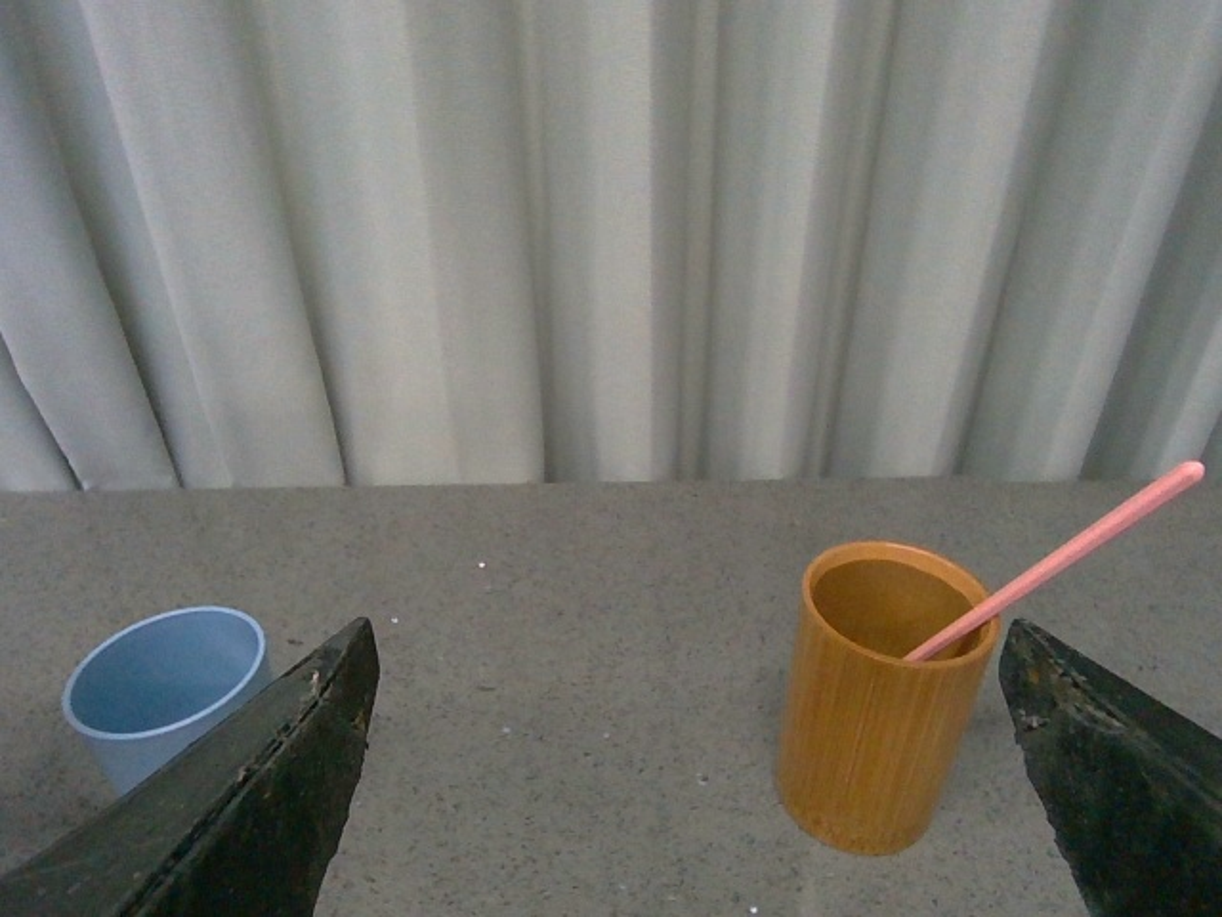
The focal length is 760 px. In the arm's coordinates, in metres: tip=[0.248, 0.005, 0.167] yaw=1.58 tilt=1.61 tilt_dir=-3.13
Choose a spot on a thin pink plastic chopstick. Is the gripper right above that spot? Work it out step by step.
Thin pink plastic chopstick: at (1060, 558)
Spot straight below the gripper: below the picture
Offset right in the picture ≈ 0.167 m
Offset up in the picture ≈ 0.170 m
Picture right, in the arm's axes = (cos(yaw), sin(yaw)) = (cos(1.58), sin(1.58)) = (-0.009, 1.000)
Picture up, in the arm's axes = (-sin(yaw), cos(yaw)) = (-1.000, -0.009)
Move = offset right × picture right + offset up × picture up = 0.167 × (-0.009, 1.000) + 0.170 × (-1.000, -0.009) = (-0.172, 0.165) m
Target = tip + move = (0.248, 0.005) + (-0.172, 0.165) = (0.076, 0.170) m
Distance to move = √((-0.172)² + 0.165²) = 0.238 m
Lined up (within 0.02 m)? 0.238 ≥ 0.02, so no
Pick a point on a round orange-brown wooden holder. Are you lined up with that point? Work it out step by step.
Round orange-brown wooden holder: at (879, 736)
Spot straight below the gripper: below the picture
Offset right in the picture ≈ 0.100 m
Offset up in the picture ≈ 0.156 m
Picture right, in the arm's axes = (cos(yaw), sin(yaw)) = (cos(1.58), sin(1.58)) = (-0.009, 1.000)
Picture up, in the arm's axes = (-sin(yaw), cos(yaw)) = (-1.000, -0.009)
Move = offset right × picture right + offset up × picture up = 0.100 × (-0.009, 1.000) + 0.156 × (-1.000, -0.009) = (-0.157, 0.099) m
Target = tip + move = (0.248, 0.005) + (-0.157, 0.099) = (0.091, 0.104) m
Distance to move = √((-0.157)² + 0.099²) = 0.186 m
Lined up (within 0.02 m)? 0.186 ≥ 0.02, so no
